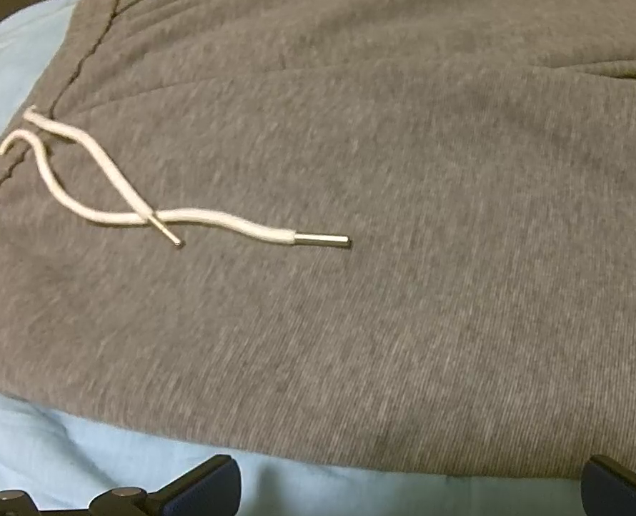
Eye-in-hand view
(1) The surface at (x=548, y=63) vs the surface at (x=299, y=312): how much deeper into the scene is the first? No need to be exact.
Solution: approx. 63 mm
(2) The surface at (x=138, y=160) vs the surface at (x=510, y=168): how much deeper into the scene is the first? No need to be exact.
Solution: approx. 50 mm
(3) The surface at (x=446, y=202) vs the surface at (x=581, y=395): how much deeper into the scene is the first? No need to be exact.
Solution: approx. 58 mm
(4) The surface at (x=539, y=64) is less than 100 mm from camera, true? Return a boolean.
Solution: false
